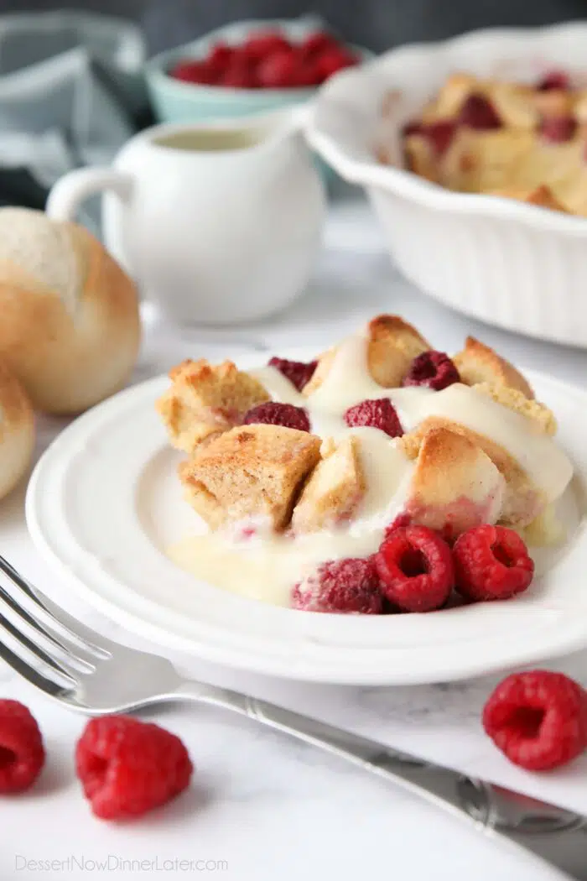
(1) What's the distance from my viewpoint to the white ceramic creamer pitcher? No need to be exact. Say it as you would aloud.
Solution: sixty centimetres
(2) What width must the gripper clear to close on the bread pudding serving near (365, 474)? No need to be exact. Say it as you would aloud.
Solution: eleven centimetres
(3) Which one's nearer, the raspberry on table near (129, 767) or the mint green bowl?
Solution: the raspberry on table
